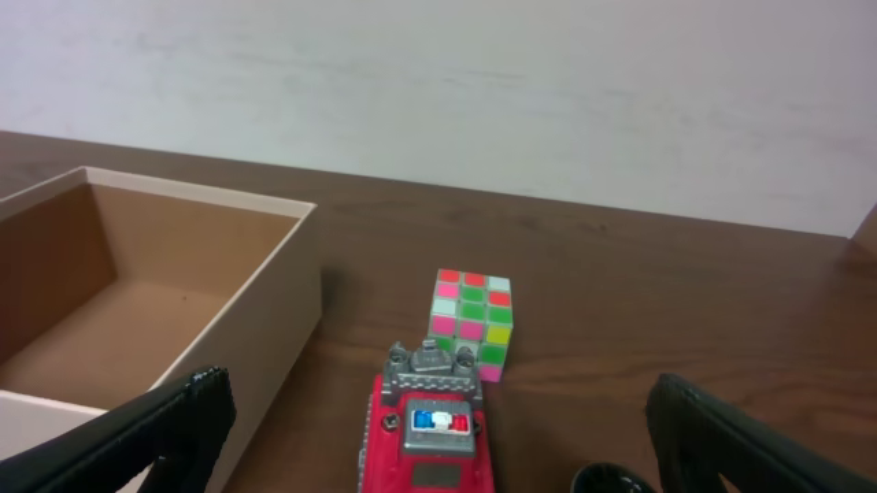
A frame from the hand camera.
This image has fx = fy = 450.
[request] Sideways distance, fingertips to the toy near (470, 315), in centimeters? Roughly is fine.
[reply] 2 to the right
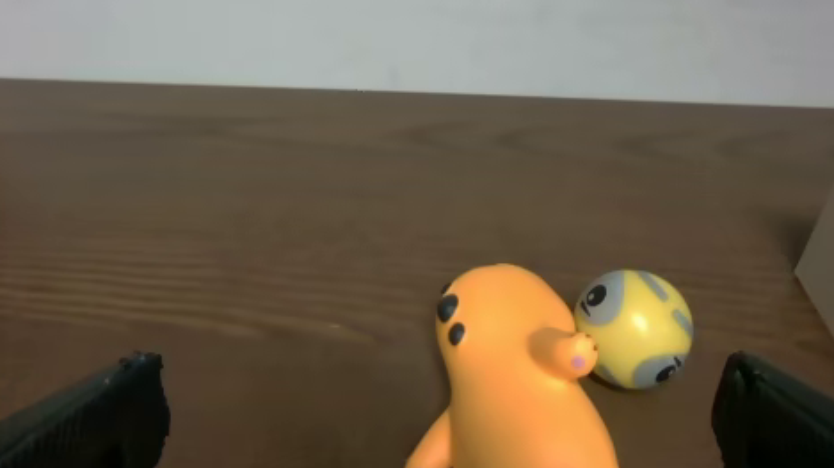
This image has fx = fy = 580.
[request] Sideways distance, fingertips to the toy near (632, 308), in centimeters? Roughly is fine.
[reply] 10 to the right
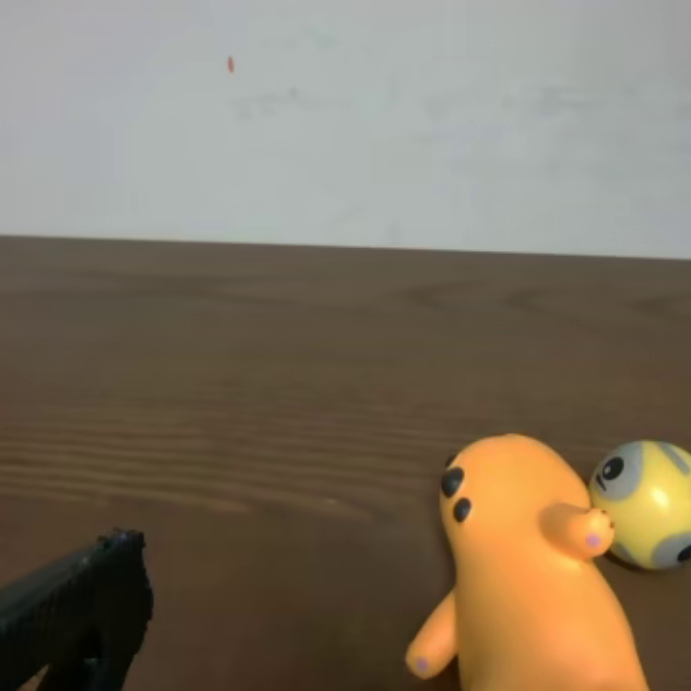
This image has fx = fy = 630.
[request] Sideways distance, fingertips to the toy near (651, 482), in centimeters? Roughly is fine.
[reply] 10 to the right
